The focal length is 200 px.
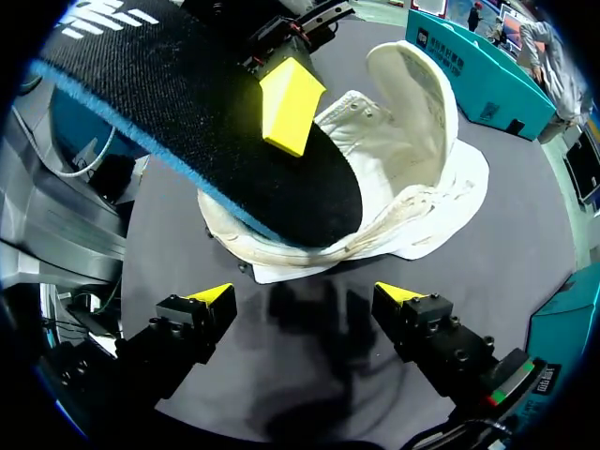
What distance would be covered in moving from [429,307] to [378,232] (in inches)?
1.97

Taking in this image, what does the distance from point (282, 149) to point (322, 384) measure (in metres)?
0.20

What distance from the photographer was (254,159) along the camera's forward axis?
0.07 meters

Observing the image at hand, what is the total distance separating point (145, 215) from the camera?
23.6 cm

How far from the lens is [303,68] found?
0.07 m

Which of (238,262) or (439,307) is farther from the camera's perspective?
(238,262)

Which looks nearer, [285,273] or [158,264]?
[285,273]

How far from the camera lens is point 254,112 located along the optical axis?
0.216 ft

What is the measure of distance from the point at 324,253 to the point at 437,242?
0.13m

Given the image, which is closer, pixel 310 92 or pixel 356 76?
pixel 310 92

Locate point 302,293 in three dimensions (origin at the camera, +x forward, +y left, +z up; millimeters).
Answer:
(178, 2, -74)

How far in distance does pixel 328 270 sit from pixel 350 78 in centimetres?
33.4

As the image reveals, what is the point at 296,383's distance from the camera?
0.466ft

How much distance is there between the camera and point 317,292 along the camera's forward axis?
177 mm

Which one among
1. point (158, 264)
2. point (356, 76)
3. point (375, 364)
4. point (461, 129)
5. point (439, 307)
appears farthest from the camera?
point (356, 76)

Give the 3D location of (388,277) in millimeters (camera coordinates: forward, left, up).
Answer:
(174, -82, -60)

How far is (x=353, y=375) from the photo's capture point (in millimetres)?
140

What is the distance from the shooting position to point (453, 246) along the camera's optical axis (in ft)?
0.57

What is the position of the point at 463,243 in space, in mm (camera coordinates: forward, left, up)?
(173, -184, -32)

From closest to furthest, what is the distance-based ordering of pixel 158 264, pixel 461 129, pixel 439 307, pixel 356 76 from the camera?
pixel 439 307
pixel 158 264
pixel 461 129
pixel 356 76

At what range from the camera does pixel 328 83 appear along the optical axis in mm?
295

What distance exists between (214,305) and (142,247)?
235 mm

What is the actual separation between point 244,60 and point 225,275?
7.81 inches
